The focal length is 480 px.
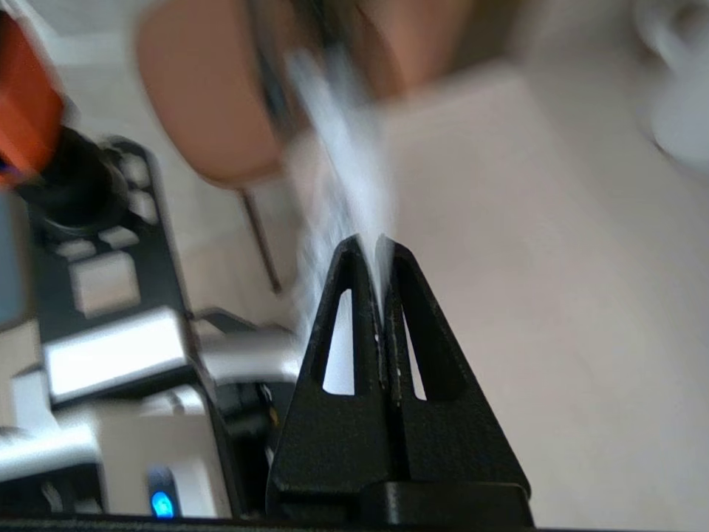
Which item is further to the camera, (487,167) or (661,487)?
(487,167)

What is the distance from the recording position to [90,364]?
18.26 inches

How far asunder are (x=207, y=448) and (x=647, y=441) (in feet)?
1.12

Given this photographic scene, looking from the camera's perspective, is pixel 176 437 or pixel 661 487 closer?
pixel 661 487

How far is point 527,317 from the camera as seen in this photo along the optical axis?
314mm

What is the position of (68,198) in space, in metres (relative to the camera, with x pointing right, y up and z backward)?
(-0.282, 0.067, -0.453)

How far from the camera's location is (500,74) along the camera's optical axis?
0.38m

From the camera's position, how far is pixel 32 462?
231 mm

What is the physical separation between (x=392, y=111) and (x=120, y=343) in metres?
0.35

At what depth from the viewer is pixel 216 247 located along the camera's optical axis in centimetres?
120.4

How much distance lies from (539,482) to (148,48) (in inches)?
33.68

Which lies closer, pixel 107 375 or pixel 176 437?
pixel 176 437

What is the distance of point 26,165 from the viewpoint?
37.7 cm

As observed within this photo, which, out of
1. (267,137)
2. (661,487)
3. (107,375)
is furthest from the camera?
(267,137)

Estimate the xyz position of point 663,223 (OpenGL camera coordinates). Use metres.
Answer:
(0.210, 0.029, -0.334)

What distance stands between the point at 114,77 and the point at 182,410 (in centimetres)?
140.3

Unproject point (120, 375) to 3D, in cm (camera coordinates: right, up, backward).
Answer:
(-23.2, -10.9, -45.9)

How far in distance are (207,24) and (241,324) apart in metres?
0.53

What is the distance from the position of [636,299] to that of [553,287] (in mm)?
52

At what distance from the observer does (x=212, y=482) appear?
0.41 m

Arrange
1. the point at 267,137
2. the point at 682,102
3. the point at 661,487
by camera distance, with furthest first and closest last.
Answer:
the point at 267,137
the point at 682,102
the point at 661,487

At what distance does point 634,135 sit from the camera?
1.175ft

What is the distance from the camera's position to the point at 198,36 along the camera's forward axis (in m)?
0.79
